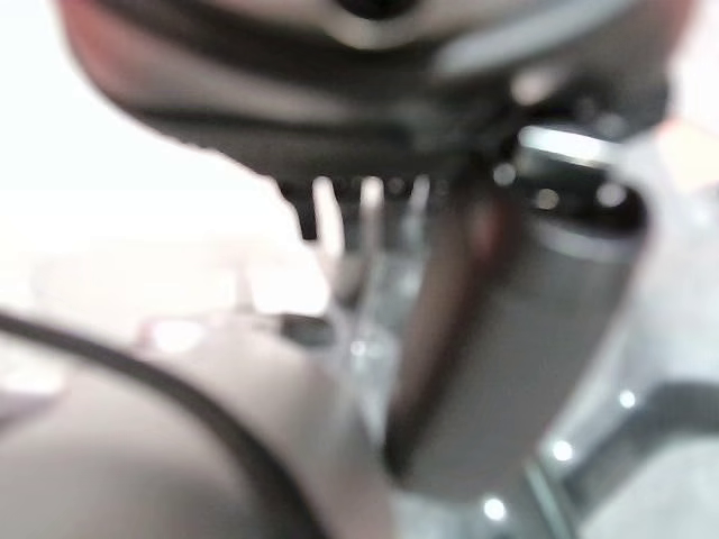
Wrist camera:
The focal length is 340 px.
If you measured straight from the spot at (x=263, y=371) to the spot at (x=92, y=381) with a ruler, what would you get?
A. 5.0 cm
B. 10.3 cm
A
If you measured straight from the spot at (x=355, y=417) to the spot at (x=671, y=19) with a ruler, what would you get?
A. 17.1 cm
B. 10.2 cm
B
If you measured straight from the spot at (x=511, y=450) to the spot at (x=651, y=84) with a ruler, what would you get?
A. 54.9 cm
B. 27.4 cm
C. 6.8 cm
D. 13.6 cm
C
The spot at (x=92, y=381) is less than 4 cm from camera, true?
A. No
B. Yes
A
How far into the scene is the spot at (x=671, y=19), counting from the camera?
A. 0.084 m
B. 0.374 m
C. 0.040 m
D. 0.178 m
C
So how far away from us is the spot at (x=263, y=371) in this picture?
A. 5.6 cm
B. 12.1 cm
B
